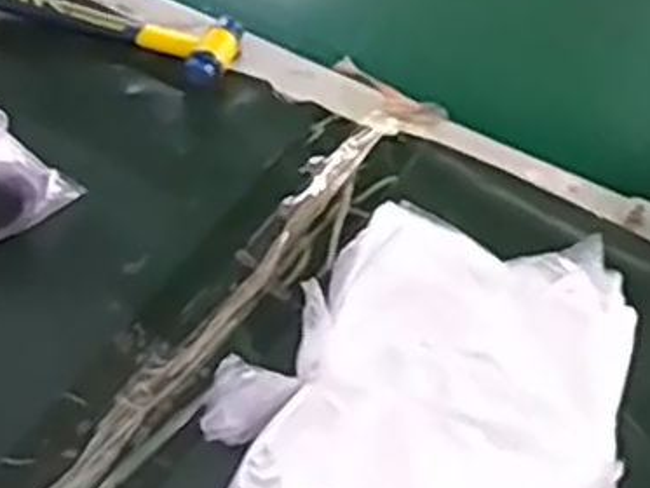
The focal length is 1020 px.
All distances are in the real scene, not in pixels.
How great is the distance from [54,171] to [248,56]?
17.5cm

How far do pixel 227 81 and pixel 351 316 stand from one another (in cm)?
25.5

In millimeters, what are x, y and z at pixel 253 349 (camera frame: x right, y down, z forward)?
(-39, 57, 554)

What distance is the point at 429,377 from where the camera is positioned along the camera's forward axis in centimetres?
49.4

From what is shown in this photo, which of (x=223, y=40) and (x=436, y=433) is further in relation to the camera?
(x=223, y=40)

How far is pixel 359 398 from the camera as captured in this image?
1.591 feet

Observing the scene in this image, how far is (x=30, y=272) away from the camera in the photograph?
602 millimetres

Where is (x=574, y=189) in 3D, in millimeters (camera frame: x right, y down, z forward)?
(150, -34, 647)

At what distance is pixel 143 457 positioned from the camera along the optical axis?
0.513 m

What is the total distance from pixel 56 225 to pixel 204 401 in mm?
165

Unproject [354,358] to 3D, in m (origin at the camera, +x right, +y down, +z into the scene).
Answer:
(0.013, 0.055, 0.498)

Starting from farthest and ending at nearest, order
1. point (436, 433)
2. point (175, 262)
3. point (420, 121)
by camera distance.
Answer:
point (420, 121) > point (175, 262) > point (436, 433)

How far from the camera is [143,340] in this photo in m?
0.565

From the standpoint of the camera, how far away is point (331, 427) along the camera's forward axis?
1.562 feet

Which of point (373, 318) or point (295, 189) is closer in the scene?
point (373, 318)

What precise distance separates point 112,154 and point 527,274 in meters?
0.285

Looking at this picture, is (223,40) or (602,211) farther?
(223,40)

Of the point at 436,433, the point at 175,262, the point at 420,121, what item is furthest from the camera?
the point at 420,121

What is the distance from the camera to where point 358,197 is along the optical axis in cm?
62.6

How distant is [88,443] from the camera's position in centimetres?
52.1

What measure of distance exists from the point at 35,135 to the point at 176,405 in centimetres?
23.3

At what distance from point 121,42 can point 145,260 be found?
19.4 cm

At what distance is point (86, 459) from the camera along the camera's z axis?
51.4 centimetres
